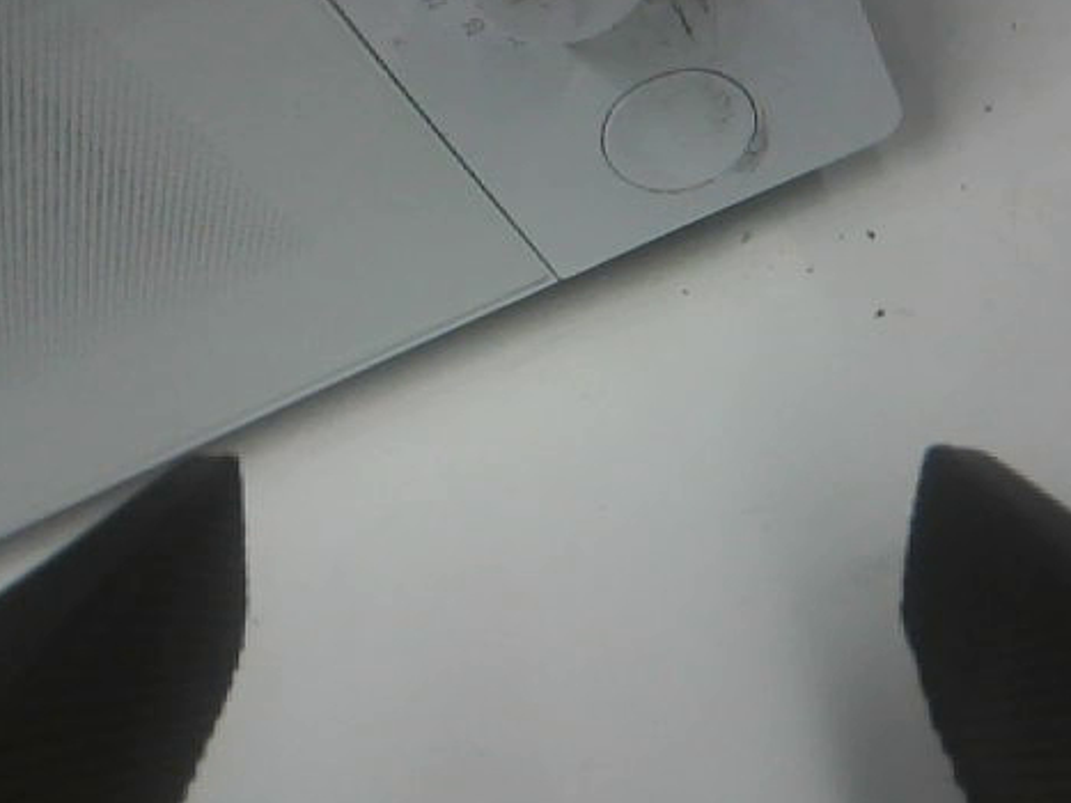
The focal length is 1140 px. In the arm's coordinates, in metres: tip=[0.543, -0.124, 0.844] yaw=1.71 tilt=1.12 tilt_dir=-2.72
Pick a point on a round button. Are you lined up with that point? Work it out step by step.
Round button: pixel (679, 129)
Where the gripper would land if it went straight down: (894, 784)
Gap right in the picture ≈ -0.012 m
Gap up in the picture ≈ 0.131 m
Picture right, in the arm's axes = (cos(yaw), sin(yaw)) = (cos(1.71), sin(1.71)) = (-0.139, 0.990)
Picture up, in the arm's axes = (-sin(yaw), cos(yaw)) = (-0.990, -0.139)
Move = gap right × picture right + gap up × picture up = -0.012 × (-0.139, 0.990) + 0.131 × (-0.990, -0.139) = (-0.128, -0.030) m
Target = tip + move = (0.543, -0.124) + (-0.128, -0.030) = (0.415, -0.154) m
Distance to move = √((-0.128)² + (-0.030)²) = 0.131 m
Lined up (within 0.02 m)? 0.131 ≥ 0.02, so no
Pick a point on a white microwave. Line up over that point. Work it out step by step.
White microwave: pixel (271, 49)
Where the gripper would land if it went straight down: (894, 784)
Gap right in the picture ≈ -0.073 m
Gap up in the picture ≈ 0.126 m
Picture right, in the arm's axes = (cos(yaw), sin(yaw)) = (cos(1.71), sin(1.71)) = (-0.139, 0.990)
Picture up, in the arm's axes = (-sin(yaw), cos(yaw)) = (-0.990, -0.139)
Move = gap right × picture right + gap up × picture up = -0.073 × (-0.139, 0.990) + 0.126 × (-0.990, -0.139) = (-0.115, -0.090) m
Target = tip + move = (0.543, -0.124) + (-0.115, -0.090) = (0.428, -0.214) m
Distance to move = √((-0.115)² + (-0.090)²) = 0.146 m
Lined up before moving (within 0.02 m)? 0.146 ≥ 0.02, so no
